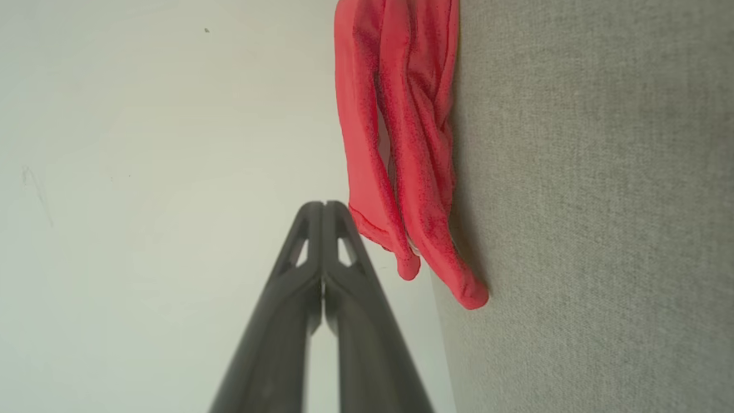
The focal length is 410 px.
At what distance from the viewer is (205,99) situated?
52.2cm

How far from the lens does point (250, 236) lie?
57.4cm

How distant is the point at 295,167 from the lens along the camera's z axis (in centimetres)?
56.7

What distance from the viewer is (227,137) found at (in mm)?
540

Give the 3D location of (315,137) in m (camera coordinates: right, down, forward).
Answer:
(-0.072, -0.096, 0.564)

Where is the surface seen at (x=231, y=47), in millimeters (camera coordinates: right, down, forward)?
(-177, -207, 516)

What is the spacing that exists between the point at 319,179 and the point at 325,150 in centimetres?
4.2

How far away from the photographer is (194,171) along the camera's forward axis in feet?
1.756

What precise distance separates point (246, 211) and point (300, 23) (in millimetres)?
263

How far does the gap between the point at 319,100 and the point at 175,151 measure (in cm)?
20.5

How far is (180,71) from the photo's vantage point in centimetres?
50.5

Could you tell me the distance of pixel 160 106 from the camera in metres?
0.505

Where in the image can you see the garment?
(401, 128)

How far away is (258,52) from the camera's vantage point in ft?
1.721

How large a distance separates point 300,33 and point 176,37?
0.157 metres
